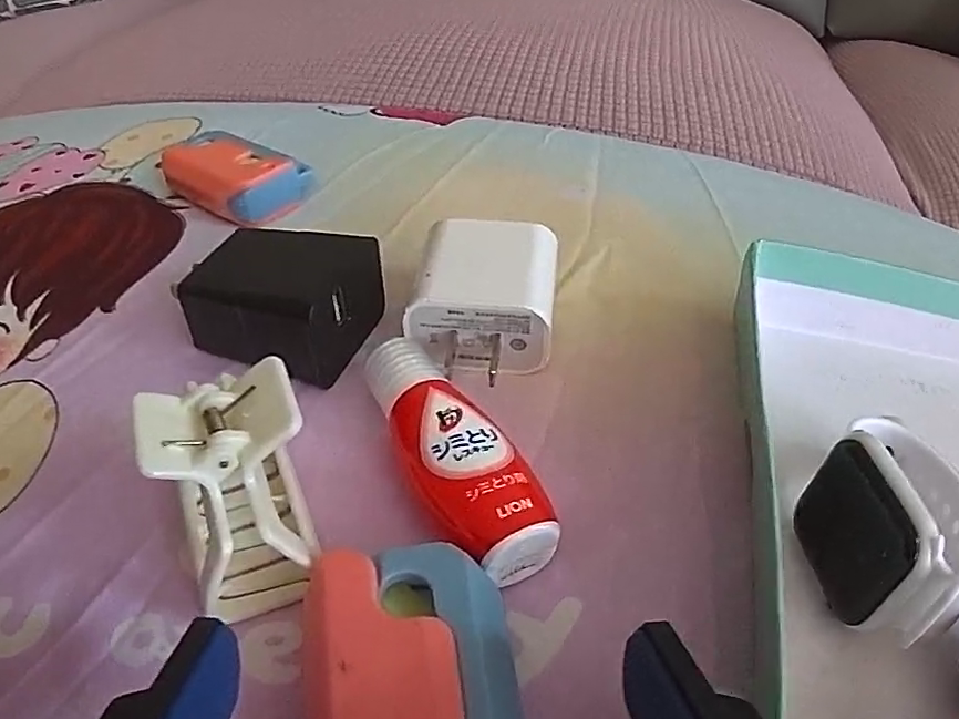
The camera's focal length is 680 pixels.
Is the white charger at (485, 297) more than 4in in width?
No
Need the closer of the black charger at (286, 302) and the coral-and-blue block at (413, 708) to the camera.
Should be the coral-and-blue block.
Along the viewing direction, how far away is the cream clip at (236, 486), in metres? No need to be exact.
It's 0.14m away.
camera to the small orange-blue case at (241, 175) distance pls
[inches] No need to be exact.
The small orange-blue case at (241, 175) sits about 10in away.
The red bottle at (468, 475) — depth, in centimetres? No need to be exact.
Somewhere near 15cm.
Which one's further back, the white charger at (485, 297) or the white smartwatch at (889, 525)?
The white charger is more distant.
